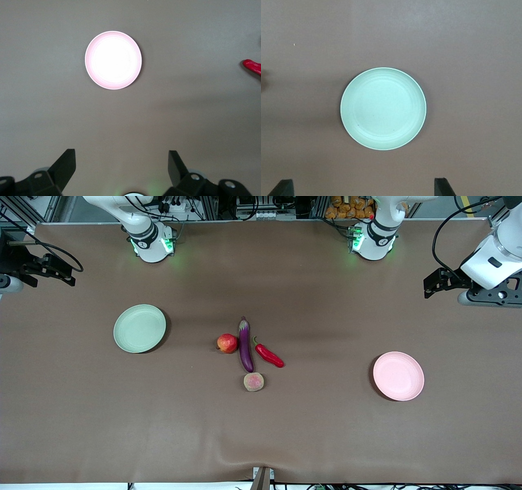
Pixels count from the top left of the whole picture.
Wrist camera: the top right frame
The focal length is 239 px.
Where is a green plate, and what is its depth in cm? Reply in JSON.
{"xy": [383, 108], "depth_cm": 63.8}
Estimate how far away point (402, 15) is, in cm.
59.2
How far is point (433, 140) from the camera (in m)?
0.667
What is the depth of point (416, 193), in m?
0.705
